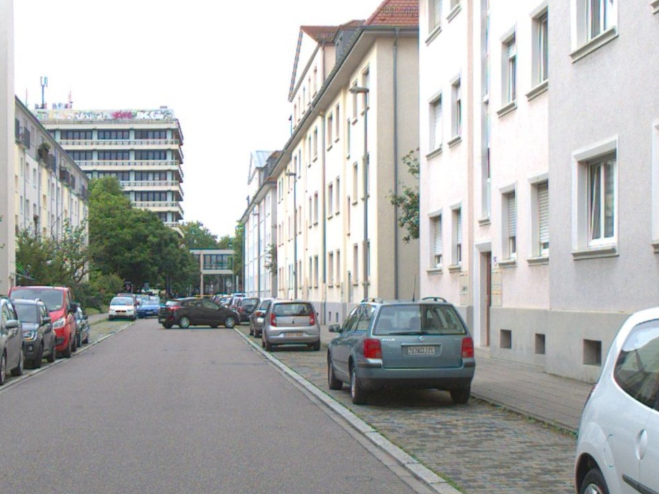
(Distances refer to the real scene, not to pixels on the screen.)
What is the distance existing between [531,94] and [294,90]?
144ft

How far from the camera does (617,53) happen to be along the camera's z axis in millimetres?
16836

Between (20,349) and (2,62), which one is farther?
(2,62)

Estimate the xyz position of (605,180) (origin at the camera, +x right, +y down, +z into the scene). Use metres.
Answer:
(4.32, -0.98, 17.85)

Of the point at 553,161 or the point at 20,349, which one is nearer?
the point at 553,161

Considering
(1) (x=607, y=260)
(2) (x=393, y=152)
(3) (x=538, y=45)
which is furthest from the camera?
(2) (x=393, y=152)

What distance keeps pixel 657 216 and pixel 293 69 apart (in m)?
51.8

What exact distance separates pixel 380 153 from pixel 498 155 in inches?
582

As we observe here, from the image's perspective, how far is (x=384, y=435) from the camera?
12436 mm

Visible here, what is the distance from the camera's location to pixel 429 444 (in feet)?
37.9

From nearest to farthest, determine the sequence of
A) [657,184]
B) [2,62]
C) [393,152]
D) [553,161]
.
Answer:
[657,184] → [553,161] → [393,152] → [2,62]

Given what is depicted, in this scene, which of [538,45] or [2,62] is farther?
[2,62]

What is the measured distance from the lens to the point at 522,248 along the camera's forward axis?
74.3 feet

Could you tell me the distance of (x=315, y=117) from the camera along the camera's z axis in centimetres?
5540

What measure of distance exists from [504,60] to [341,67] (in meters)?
20.6

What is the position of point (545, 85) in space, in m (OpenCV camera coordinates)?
(4.02, -2.88, 21.17)

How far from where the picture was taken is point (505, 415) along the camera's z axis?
14.1 m

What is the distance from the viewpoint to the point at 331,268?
52604 mm

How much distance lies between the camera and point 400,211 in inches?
1533

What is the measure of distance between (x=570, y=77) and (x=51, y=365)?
1466cm

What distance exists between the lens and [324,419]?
1399 cm

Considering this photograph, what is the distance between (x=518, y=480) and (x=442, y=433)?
11.0 feet

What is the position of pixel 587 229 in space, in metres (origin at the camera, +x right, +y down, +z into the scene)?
(4.19, -0.26, 18.43)
